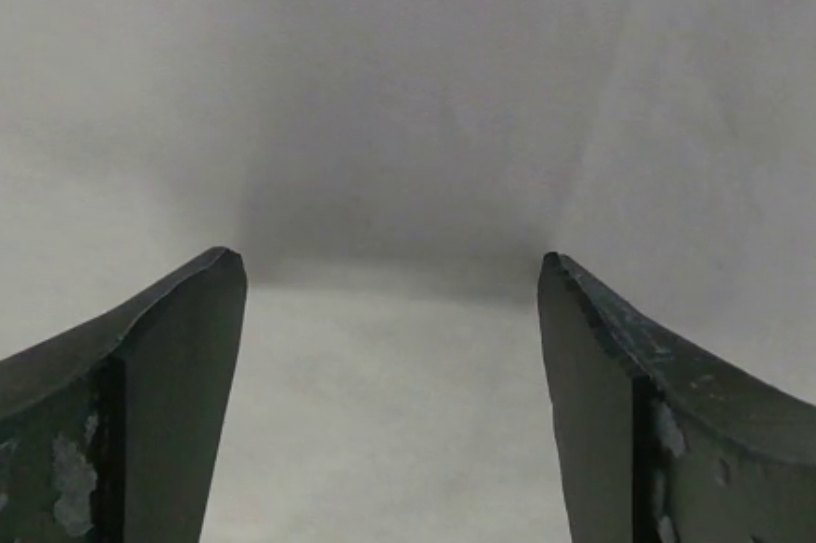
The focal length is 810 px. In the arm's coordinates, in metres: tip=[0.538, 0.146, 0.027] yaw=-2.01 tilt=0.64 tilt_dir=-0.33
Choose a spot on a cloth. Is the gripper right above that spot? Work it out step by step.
Cloth: pixel (398, 2)
Spot straight below the gripper: (394, 250)
Error right in the picture: about 0.001 m
Error up in the picture: about 0.047 m
Picture right, in the arm's axes = (cos(yaw), sin(yaw)) = (cos(-2.01), sin(-2.01)) = (-0.425, -0.905)
Picture up, in the arm's axes = (-sin(yaw), cos(yaw)) = (0.905, -0.425)
Move = error right * picture right + error up * picture up = 0.001 * (-0.425, -0.905) + 0.047 * (0.905, -0.425) = (0.042, -0.021) m
Goal = tip + move = (0.538, 0.146) + (0.042, -0.021) = (0.580, 0.125) m
Length of the move = sqrt(0.042^2 + (-0.021)^2) = 0.047 m
Lined up (within 0.02 m)? 0.047 >= 0.02, so no
